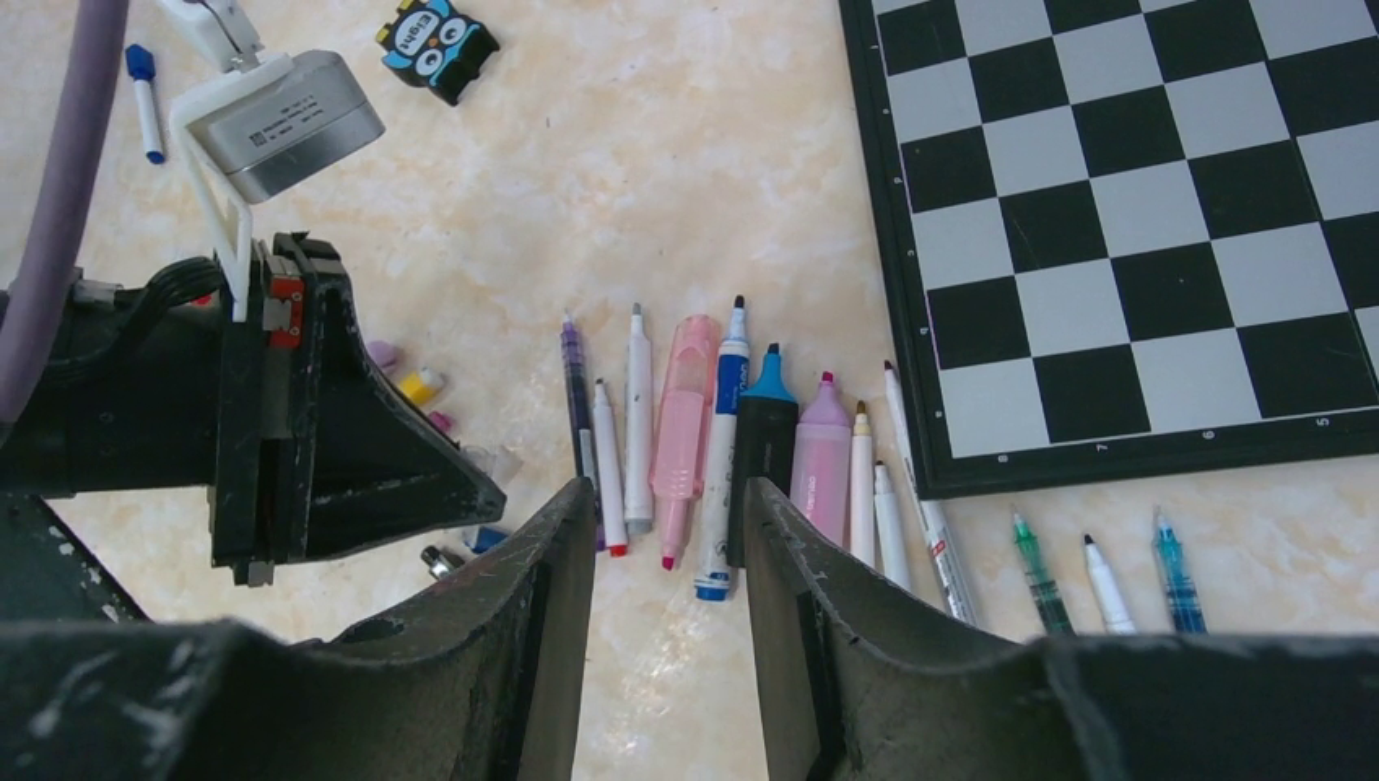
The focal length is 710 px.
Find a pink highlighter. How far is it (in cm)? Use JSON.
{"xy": [687, 394], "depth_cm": 32.4}
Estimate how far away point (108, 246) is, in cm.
48.3
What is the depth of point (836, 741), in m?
0.062
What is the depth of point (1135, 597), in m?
0.267
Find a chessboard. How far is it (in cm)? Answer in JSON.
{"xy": [1122, 145], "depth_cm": 28.7}
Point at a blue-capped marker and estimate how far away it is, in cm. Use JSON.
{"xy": [145, 109], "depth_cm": 50.1}
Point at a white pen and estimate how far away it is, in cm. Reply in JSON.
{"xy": [639, 508], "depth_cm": 32.0}
